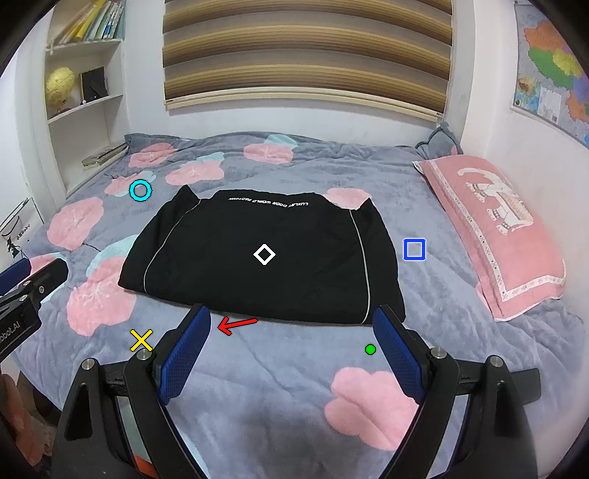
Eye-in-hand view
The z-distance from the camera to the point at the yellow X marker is 30.0 cm.
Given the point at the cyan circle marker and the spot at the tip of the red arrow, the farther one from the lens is the point at the cyan circle marker.
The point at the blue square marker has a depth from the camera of 50.5 cm.
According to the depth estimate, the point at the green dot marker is 31.3 cm from the camera.
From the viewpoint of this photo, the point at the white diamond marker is 39.6 cm away.
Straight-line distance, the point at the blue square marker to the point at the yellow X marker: 60.7 cm.
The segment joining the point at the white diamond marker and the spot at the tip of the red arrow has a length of 14.7 cm.
